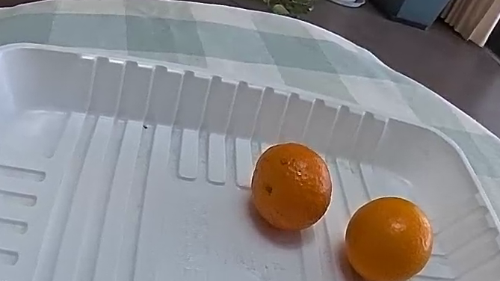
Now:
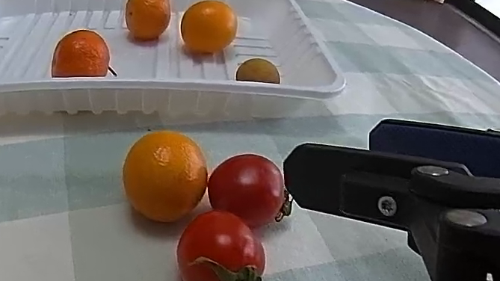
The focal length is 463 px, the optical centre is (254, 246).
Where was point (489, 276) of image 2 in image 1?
moved
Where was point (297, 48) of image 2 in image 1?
out of view
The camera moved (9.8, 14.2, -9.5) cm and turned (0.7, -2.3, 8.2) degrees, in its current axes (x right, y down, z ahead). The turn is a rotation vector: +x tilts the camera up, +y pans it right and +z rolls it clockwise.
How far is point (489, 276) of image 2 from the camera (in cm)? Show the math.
Match in image 1: it moved, so can't triangulate
Depth ≈ 6.9 cm
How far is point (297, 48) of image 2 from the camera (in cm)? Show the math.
Match in image 1: out of view, so can't triangulate
Depth ≈ 29.8 cm
